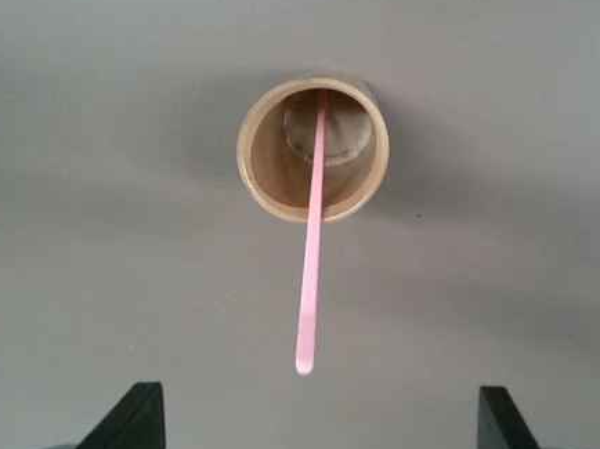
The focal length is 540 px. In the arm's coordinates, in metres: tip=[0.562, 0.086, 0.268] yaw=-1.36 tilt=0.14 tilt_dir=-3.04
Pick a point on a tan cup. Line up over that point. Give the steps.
Tan cup: pixel (277, 138)
Where the gripper would land: (349, 194)
Offset right in the image: about -0.049 m
Offset up in the image: about 0.050 m
Image right, in the arm's axes = (cos(yaw), sin(yaw)) = (cos(-1.36), sin(-1.36)) = (0.209, -0.978)
Image up, in the arm's axes = (-sin(yaw), cos(yaw)) = (0.978, 0.209)
Move = offset right * image right + offset up * image up = -0.049 * (0.209, -0.978) + 0.050 * (0.978, 0.209) = (0.039, 0.058) m
Goal = tip + move = (0.562, 0.086) + (0.039, 0.058) = (0.601, 0.144) m
Length of the move = sqrt(0.039^2 + 0.058^2) = 0.070 m
Lined up to begin with (within 0.02 m)? 0.070 >= 0.02, so no
